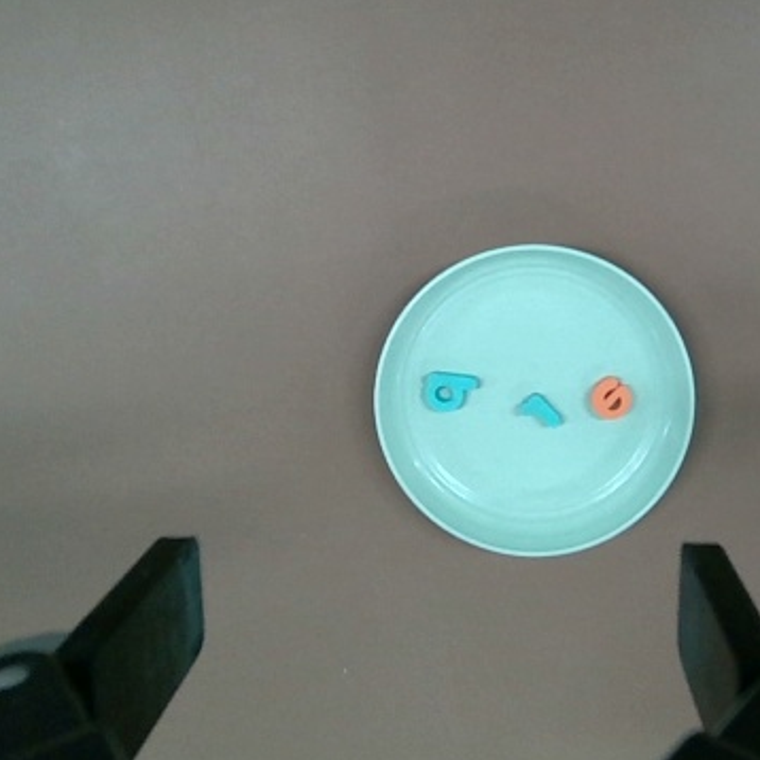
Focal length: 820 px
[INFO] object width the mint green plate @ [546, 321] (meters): 0.20
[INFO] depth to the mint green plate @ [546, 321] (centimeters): 53
